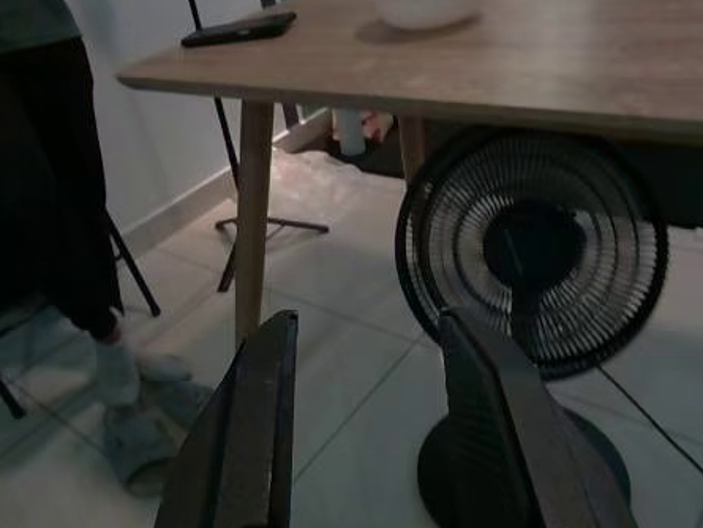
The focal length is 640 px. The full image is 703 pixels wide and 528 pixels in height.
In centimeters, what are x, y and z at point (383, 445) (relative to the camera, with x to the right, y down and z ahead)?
(5.1, 29.9, 107.4)

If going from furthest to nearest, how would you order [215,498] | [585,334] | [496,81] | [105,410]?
[105,410] > [585,334] > [496,81] > [215,498]

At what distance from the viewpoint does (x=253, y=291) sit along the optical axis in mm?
958

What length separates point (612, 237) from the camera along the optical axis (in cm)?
69.5

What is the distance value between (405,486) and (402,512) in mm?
46

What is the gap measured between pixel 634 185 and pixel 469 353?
650 millimetres

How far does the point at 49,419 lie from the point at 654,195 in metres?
1.115

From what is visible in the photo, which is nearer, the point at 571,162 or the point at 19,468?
the point at 571,162

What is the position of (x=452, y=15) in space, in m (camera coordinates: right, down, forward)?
(0.104, -0.259, 0.667)

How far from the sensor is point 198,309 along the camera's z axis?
1457 mm

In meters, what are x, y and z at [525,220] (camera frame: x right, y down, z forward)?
(0.195, -0.050, 0.738)

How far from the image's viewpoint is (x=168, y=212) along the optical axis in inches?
68.76

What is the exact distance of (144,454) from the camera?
105.9 centimetres

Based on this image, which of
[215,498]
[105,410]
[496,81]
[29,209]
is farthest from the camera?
[105,410]

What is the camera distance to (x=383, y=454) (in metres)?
1.055

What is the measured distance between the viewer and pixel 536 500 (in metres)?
0.071

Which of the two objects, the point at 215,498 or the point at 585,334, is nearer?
the point at 215,498

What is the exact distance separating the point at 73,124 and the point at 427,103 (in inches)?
29.80

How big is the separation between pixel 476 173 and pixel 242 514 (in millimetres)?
721

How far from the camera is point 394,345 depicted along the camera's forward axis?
127.4cm

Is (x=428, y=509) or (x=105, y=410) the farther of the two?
(x=105, y=410)

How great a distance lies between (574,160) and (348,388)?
643 mm

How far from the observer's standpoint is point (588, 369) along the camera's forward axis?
0.689 meters
